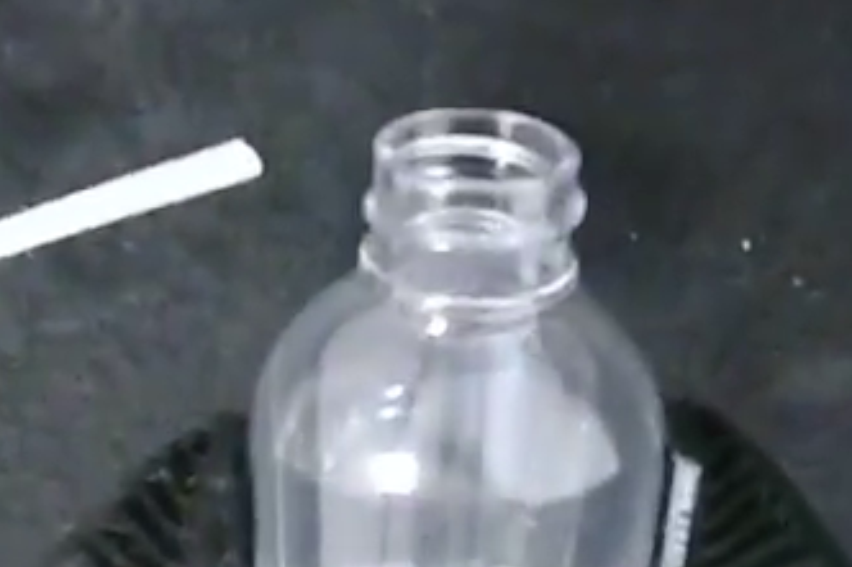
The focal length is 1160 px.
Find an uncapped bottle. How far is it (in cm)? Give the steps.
Position in the image: (452, 314)
Edge pixels: (252, 519), (660, 519)
Size in the image = 660 - 252 = 408 px
Real size ≈ 4.2 cm
Distance = focal length * real size / size in the image = 1160 * 4.2 / 408 = 11.9 cm
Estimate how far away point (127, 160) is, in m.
0.128
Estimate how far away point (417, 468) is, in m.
0.112
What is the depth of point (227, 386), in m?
0.142
